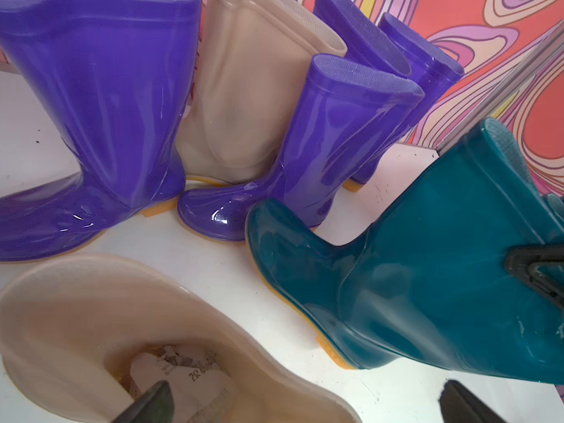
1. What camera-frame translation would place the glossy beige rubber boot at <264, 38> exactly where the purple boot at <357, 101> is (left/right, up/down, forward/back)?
right 10.0 cm / down 7.2 cm / back 1.3 cm
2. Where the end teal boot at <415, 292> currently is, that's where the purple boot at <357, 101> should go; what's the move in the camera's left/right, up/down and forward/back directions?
right 3.7 cm / down 17.9 cm / back 6.0 cm
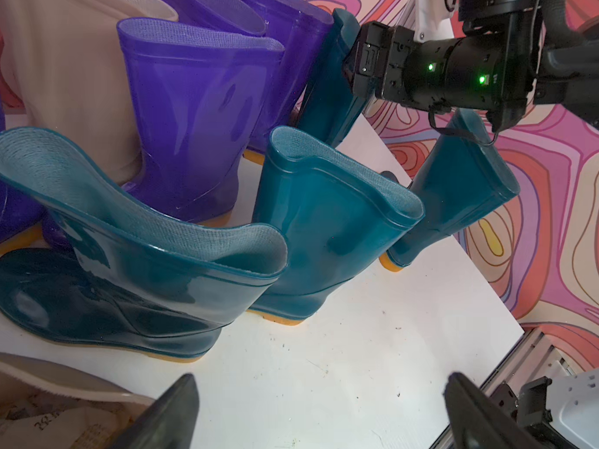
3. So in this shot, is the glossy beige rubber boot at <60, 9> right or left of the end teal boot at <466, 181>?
left
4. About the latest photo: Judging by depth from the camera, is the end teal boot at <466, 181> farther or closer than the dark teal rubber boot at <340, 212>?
farther
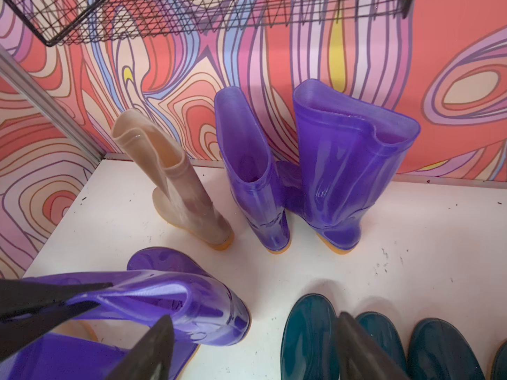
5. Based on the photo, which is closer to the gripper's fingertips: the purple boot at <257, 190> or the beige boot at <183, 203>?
the purple boot
